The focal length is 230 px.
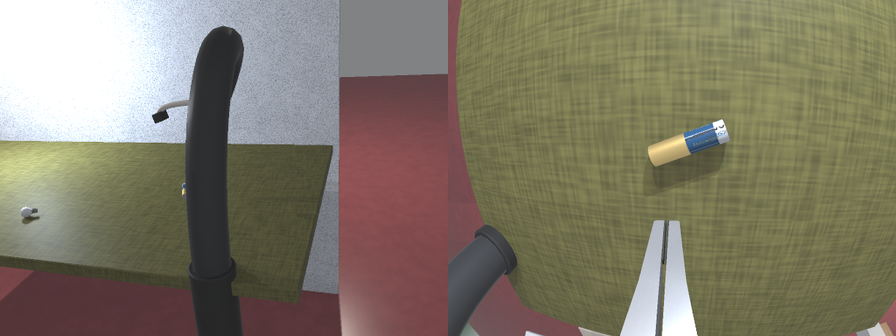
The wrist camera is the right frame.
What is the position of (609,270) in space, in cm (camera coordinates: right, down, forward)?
(-7.8, 12.6, 26.2)

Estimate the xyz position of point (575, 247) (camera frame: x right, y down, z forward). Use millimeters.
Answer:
(-119, 97, 259)

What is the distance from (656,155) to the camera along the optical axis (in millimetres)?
185

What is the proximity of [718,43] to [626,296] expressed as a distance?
308 mm

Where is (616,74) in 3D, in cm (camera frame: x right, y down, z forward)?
(-4.8, -8.0, 18.6)

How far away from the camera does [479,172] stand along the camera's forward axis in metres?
0.253

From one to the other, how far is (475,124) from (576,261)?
0.228 m

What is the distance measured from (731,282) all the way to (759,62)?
0.231 m

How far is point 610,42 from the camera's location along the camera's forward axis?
0.582 ft

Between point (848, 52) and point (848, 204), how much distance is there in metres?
0.150

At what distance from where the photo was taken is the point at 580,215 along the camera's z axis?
0.240 metres

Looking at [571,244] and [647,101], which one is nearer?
[647,101]

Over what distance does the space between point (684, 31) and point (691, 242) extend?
0.197 meters

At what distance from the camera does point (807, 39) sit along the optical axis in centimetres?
15.1

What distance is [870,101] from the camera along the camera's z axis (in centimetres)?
15.5

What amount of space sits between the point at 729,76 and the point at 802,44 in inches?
2.84

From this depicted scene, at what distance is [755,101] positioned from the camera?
0.578 feet

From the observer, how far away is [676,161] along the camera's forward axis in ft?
0.668

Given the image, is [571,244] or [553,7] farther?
[571,244]

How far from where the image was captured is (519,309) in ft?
5.429
